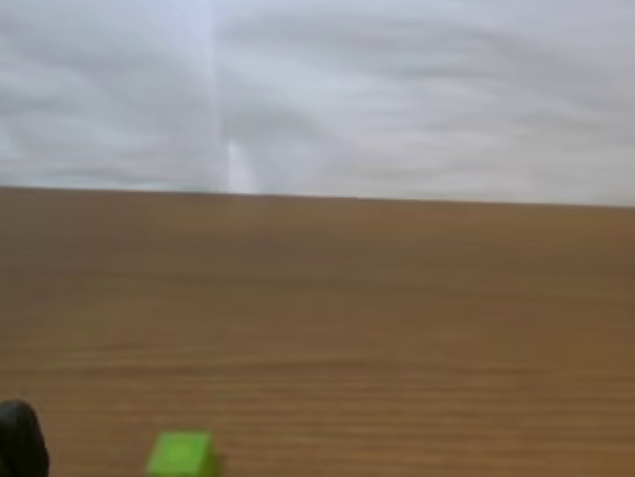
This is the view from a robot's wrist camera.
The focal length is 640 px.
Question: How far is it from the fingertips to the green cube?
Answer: The straight-line distance between the gripper tips and the green cube is 9.7 inches.

